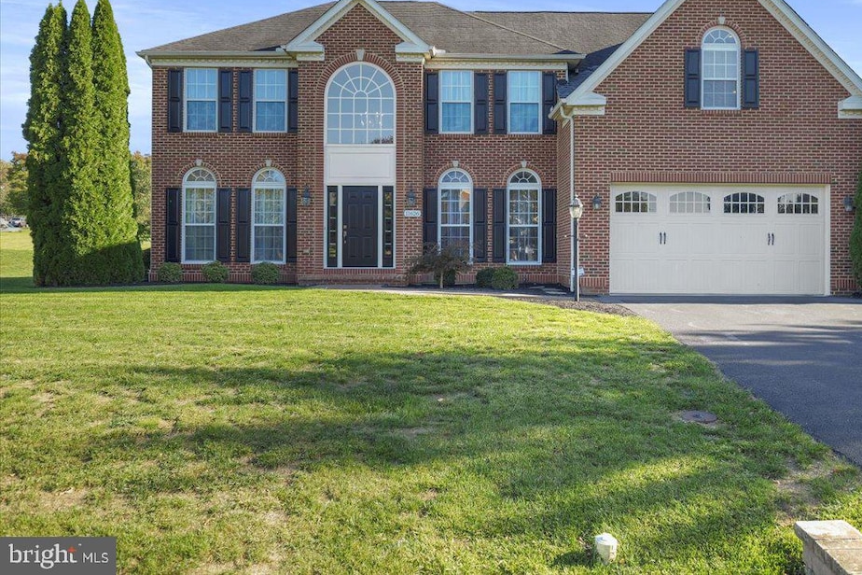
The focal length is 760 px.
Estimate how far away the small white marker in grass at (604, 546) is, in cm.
369.9
